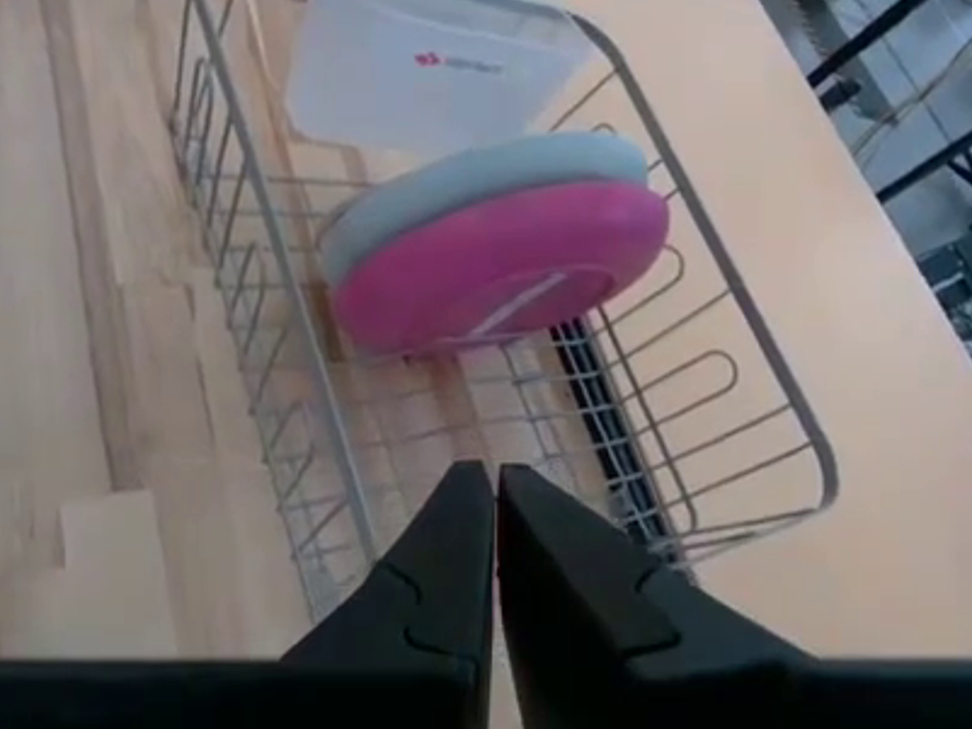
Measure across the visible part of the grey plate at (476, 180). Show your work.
True span ≈ 16.6 cm
Edges: (322, 242), (628, 142)
Span in the image = sqrt((628 - 322)^2 + (242 - 142)^2) = 322 px
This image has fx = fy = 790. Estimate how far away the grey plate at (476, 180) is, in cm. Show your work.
Depth = focal length * true span / span in the image = 790 * 16.6 / 322 = 40.7 cm
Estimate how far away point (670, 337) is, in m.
0.690
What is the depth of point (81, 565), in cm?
36.2
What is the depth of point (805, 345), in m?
0.838
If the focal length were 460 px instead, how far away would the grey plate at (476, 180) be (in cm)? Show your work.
Depth = focal length * true span / span in the image = 460 * 16.6 / 322 = 23.7 cm
